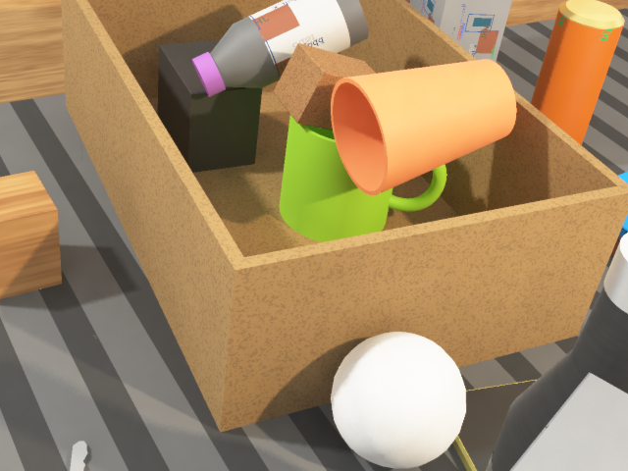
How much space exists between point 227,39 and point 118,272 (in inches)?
7.25

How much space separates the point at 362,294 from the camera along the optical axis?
1.625 ft

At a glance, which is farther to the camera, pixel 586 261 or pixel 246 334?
pixel 586 261

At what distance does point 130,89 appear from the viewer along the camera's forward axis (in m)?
0.571

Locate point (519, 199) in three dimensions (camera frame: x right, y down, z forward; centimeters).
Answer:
(14.5, -2.5, 63.9)

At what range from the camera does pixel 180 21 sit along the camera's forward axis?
766 mm

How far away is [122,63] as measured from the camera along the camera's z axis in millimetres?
598

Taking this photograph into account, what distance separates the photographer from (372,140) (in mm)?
612

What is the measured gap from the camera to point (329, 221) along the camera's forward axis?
651 mm

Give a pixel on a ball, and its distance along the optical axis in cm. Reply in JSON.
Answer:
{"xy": [398, 399], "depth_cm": 46.4}

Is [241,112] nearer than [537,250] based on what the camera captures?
No

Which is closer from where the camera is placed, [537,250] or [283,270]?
[283,270]

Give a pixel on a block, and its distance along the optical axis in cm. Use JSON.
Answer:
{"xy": [9, 235], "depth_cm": 55.3}

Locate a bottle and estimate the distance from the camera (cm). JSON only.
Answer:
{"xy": [277, 39], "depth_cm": 64.3}

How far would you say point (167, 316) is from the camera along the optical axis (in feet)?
1.902

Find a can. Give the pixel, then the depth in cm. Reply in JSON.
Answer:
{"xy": [577, 64], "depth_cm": 74.1}

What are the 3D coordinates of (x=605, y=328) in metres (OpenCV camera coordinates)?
(0.100, 0.032, 0.312)

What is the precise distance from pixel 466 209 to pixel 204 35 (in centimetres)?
27.6

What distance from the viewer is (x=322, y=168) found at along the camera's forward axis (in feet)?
2.057

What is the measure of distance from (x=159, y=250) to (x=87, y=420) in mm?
116

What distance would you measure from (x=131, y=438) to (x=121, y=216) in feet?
0.656
